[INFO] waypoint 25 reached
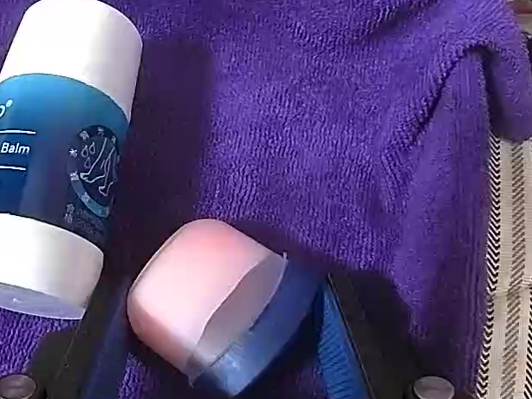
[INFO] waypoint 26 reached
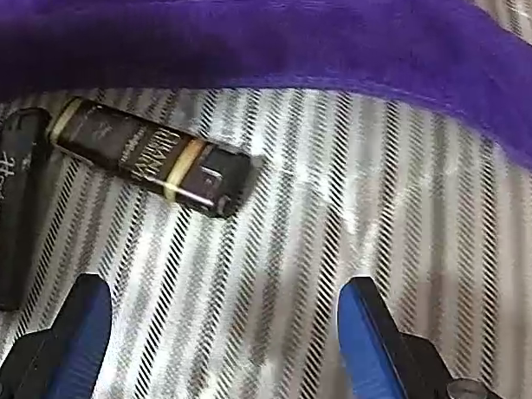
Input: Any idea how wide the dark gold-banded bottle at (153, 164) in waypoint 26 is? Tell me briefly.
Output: The dark gold-banded bottle at (153, 164) in waypoint 26 has a width of 2.2 cm.
